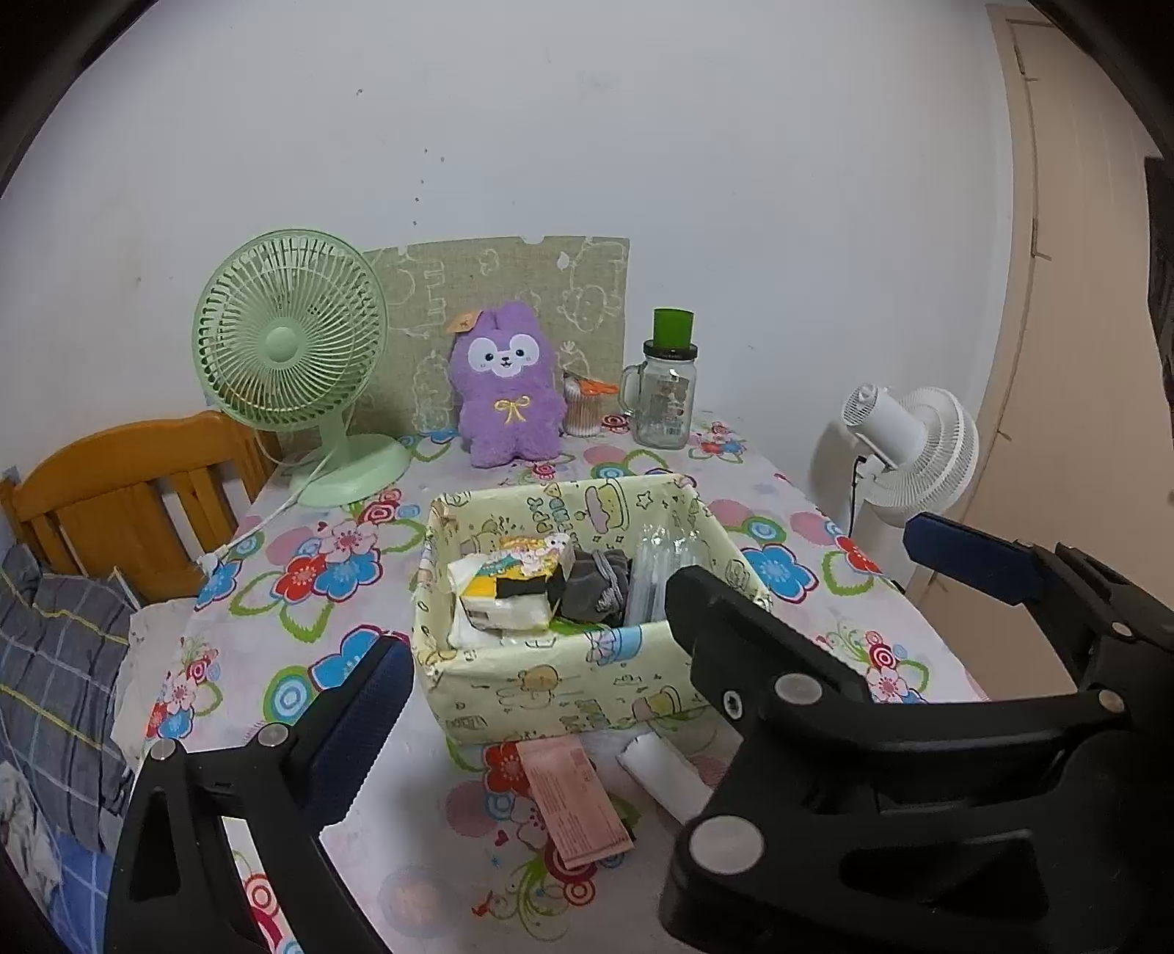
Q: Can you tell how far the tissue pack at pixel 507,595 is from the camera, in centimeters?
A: 24.0 cm
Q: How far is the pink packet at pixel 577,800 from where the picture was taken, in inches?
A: 8.6 in
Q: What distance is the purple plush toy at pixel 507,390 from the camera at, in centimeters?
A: 53.3 cm
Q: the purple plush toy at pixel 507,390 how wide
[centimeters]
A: 14.0 cm
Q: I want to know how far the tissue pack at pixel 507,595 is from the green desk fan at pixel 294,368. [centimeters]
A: 32.4 cm
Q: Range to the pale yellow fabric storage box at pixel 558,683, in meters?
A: 0.218 m
